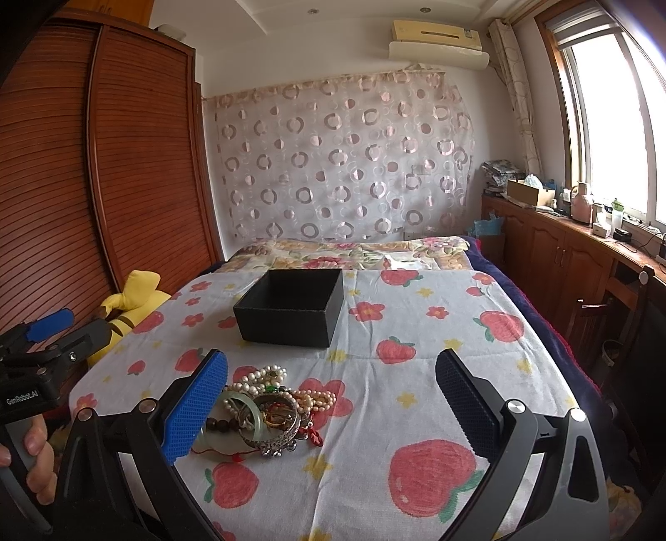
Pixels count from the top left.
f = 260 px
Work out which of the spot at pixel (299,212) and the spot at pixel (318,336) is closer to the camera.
The spot at pixel (318,336).
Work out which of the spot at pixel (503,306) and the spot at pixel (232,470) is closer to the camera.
The spot at pixel (232,470).
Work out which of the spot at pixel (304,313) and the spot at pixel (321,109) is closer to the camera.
The spot at pixel (304,313).
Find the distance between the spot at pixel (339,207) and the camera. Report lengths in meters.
2.154 meters.
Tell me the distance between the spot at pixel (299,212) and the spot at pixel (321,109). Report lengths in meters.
0.949 meters.
